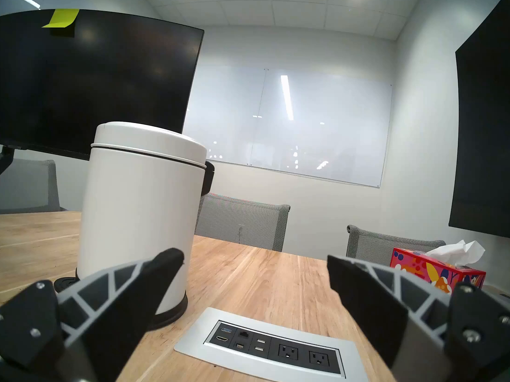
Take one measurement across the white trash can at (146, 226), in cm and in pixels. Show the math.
Actual size ≈ 15.3 cm
Edges: (82, 214), (193, 236)
Size in the image = √((193 − 82)² + (236 − 214)²) = 113 px
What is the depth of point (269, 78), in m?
2.626
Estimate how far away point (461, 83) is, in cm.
92.2
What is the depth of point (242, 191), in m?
2.644
